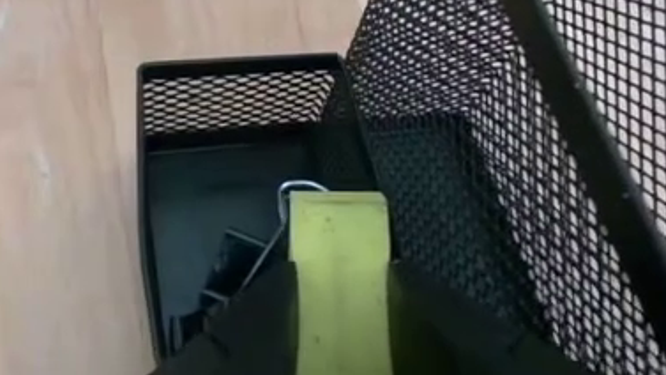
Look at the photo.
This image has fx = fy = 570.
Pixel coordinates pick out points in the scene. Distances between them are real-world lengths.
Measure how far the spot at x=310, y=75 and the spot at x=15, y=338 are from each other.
9.9 centimeters

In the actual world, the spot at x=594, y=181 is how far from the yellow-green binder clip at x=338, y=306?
4.7 centimeters

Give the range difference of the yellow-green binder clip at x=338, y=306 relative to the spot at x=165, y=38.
-8.2 centimeters

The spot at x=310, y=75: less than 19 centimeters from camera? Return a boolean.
true

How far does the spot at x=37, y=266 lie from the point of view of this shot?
14.2 centimeters

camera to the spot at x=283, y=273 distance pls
9.8 centimeters

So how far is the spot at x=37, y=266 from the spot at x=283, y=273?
8.1 centimeters

